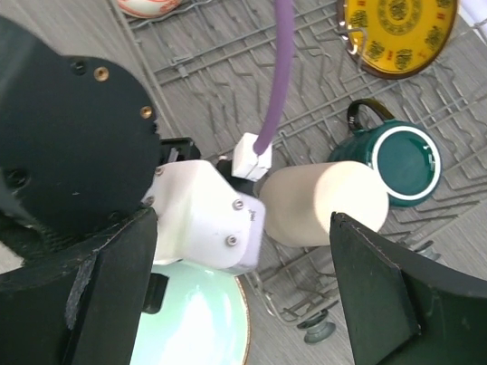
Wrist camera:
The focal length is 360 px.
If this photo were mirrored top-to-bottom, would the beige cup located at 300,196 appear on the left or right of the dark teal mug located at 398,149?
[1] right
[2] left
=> [2] left
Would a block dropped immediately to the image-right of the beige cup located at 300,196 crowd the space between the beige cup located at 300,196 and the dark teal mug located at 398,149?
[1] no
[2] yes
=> [2] yes
